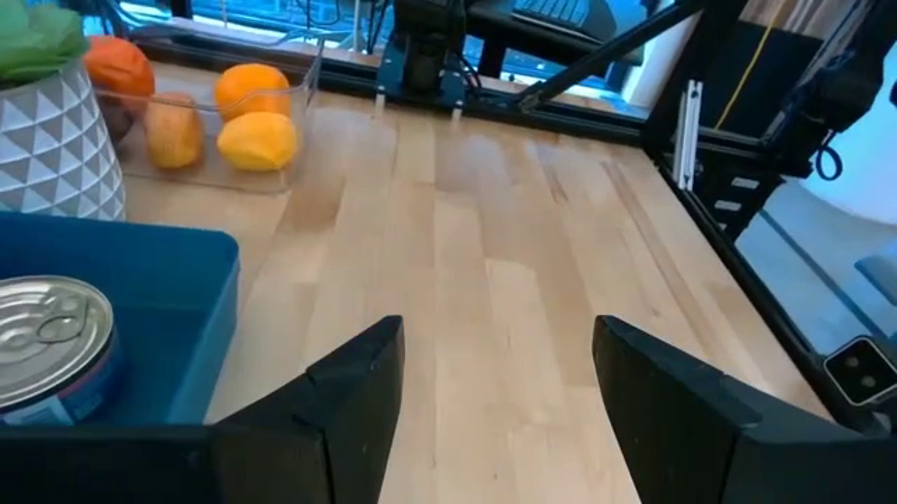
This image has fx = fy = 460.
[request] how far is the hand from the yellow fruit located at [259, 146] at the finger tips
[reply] approximately 39.2 cm
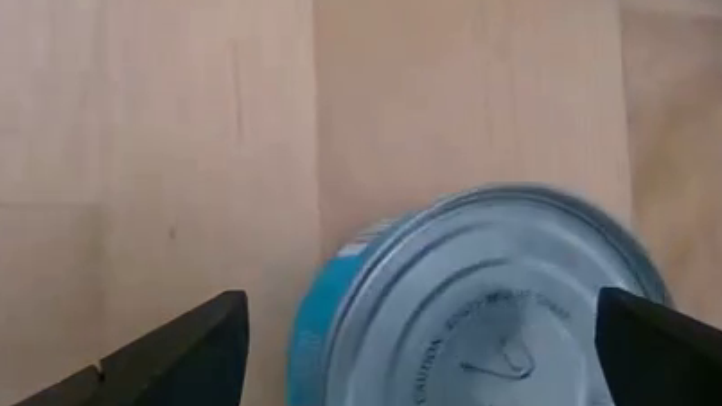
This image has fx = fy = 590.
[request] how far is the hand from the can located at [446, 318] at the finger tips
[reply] approximately 0.3 cm
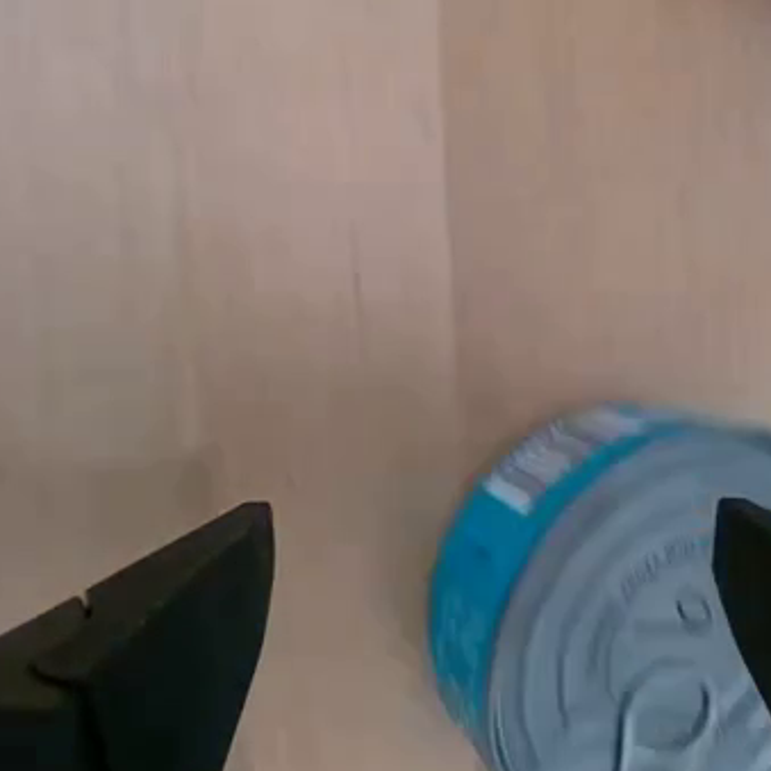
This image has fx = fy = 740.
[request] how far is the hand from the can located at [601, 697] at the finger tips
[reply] approximately 4.3 cm
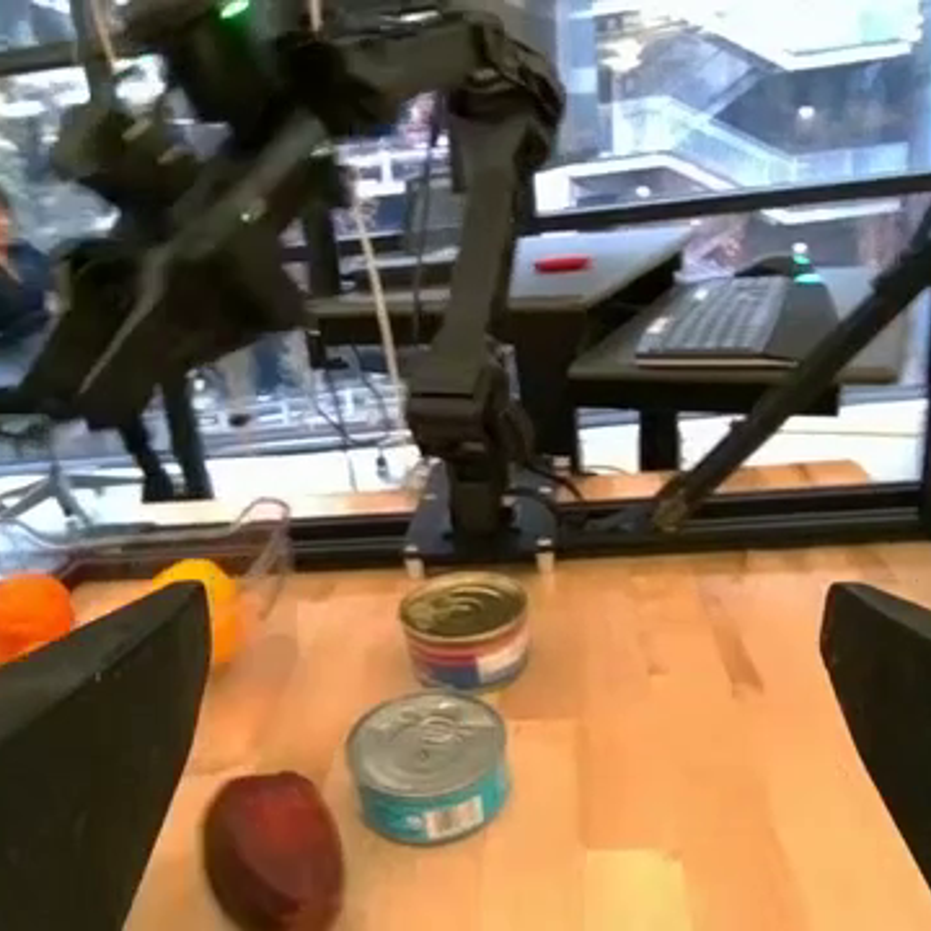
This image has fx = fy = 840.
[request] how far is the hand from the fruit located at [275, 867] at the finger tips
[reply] approximately 33.4 cm
